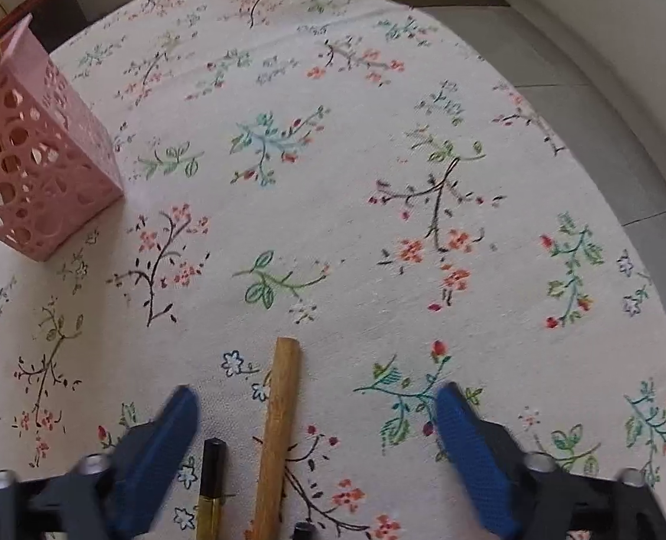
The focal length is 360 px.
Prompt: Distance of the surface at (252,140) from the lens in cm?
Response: 16.7

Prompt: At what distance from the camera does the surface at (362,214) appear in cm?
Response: 14.5

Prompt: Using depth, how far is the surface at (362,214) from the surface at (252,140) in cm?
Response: 6.9

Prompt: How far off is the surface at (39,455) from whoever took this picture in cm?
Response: 11.5

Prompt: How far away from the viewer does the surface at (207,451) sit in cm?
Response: 11.0

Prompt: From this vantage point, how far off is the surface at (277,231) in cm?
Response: 14.6

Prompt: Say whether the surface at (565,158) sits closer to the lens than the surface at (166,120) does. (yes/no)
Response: Yes

